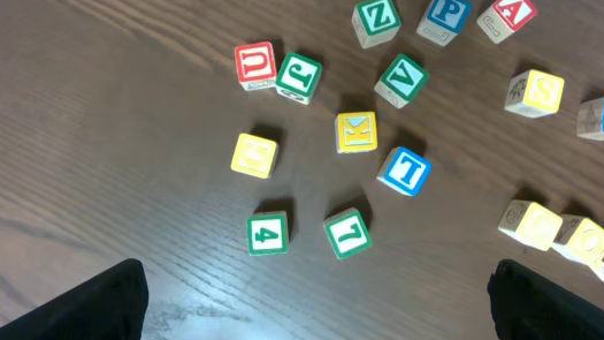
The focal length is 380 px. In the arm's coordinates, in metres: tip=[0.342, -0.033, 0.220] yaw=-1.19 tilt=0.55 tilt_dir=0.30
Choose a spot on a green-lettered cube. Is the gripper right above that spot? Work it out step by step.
Green-lettered cube: pixel (265, 225)
Spot straight below the gripper: (301, 214)
Error right in the image ~ -0.027 m
Error up in the image ~ -0.006 m
Image right, in the arm's axes = (cos(yaw), sin(yaw)) = (cos(-1.19), sin(-1.19)) = (0.372, -0.928)
Image up, in the arm's axes = (-sin(yaw), cos(yaw)) = (0.928, 0.372)
Move = error right * image right + error up * image up = -0.027 * (0.372, -0.928) + (-0.006) * (0.928, 0.372) = (-0.016, 0.023) m
Goal = tip + move = (0.342, -0.033) + (-0.016, 0.023) = (0.326, -0.010) m
Length of the move = sqrt((-0.016)**2 + 0.023**2) = 0.028 m
Lined up (within 0.02 m)? 0.028 >= 0.02, so no
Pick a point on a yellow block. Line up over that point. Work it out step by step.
Yellow block: pixel (255, 151)
Spot straight below the gripper: (301, 214)
Error right in the image ~ -0.036 m
Error up in the image ~ 0.051 m
Image right, in the arm's axes = (cos(yaw), sin(yaw)) = (cos(-1.19), sin(-1.19)) = (0.372, -0.928)
Image up, in the arm's axes = (-sin(yaw), cos(yaw)) = (0.928, 0.372)
Move = error right * image right + error up * image up = -0.036 * (0.372, -0.928) + 0.051 * (0.928, 0.372) = (0.034, 0.052) m
Goal = tip + move = (0.342, -0.033) + (0.034, 0.052) = (0.376, 0.019) m
Length of the move = sqrt(0.034**2 + 0.052**2) = 0.062 m
Already lined up (within 0.02 m)? 0.062 >= 0.02, so no
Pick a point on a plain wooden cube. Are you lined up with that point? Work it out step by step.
Plain wooden cube: pixel (532, 224)
Spot straight below the gripper: (301, 214)
Error right in the image ~ 0.183 m
Error up in the image ~ -0.005 m
Image right, in the arm's axes = (cos(yaw), sin(yaw)) = (cos(-1.19), sin(-1.19)) = (0.372, -0.928)
Image up, in the arm's axes = (-sin(yaw), cos(yaw)) = (0.928, 0.372)
Move = error right * image right + error up * image up = 0.183 * (0.372, -0.928) + (-0.005) * (0.928, 0.372) = (0.063, -0.172) m
Goal = tip + move = (0.342, -0.033) + (0.063, -0.172) = (0.405, -0.205) m
Length of the move = sqrt(0.063**2 + (-0.172)**2) = 0.183 m
Lined up (within 0.02 m)? 0.183 >= 0.02, so no
